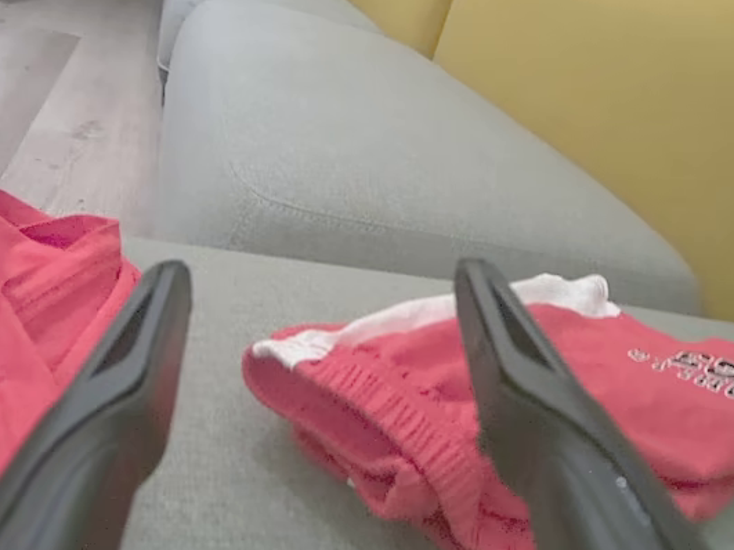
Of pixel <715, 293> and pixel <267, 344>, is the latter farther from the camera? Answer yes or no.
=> no
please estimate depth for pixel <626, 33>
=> 1015 millimetres
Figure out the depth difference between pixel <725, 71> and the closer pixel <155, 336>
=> 758 millimetres
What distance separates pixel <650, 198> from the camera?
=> 917 millimetres
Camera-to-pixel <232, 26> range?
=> 1132 millimetres
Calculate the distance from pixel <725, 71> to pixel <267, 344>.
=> 821 millimetres
